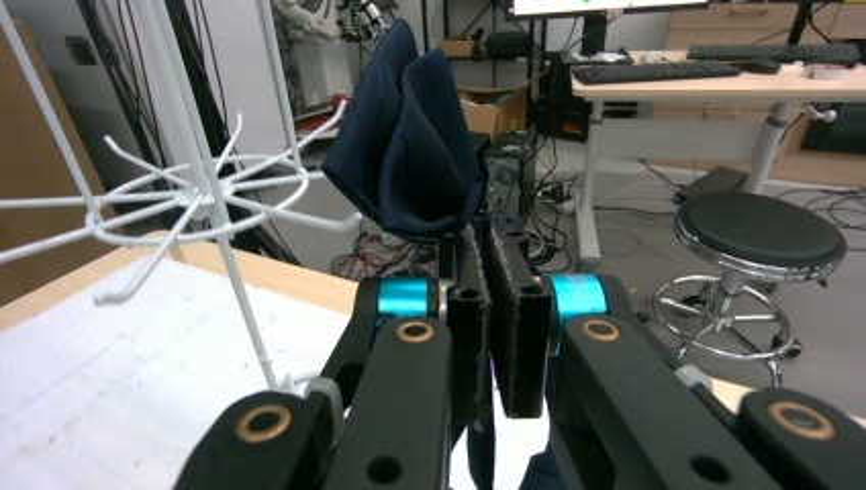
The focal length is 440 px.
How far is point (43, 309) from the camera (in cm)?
49.7
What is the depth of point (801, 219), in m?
0.97
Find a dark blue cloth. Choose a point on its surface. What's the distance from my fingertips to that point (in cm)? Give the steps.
Where the fingertips would meet: pixel (467, 278), depth ≈ 11.2 cm
Dark blue cloth: pixel (409, 143), depth ≈ 11.3 cm
Ahead = object depth − fingertip depth = 11.3 − 11.2 = 0.1 cm
Right of the fingertips ≈ -1.5 cm
Down from the fingertips ≈ -3.4 cm
Total distance = √(ahead² + right² + down²) = √(0.1² + (-1.5)² + (-3.4)²) = 3.7 cm
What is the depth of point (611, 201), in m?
2.05
